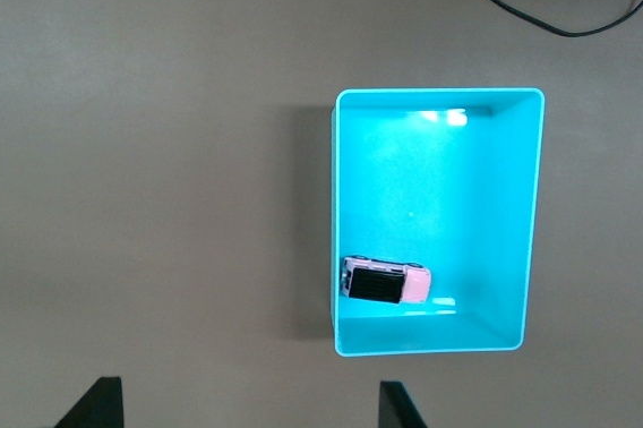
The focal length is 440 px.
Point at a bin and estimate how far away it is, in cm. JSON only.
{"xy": [530, 219], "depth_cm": 49.2}
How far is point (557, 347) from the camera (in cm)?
65.5
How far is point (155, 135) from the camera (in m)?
0.58
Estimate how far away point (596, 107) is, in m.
0.59
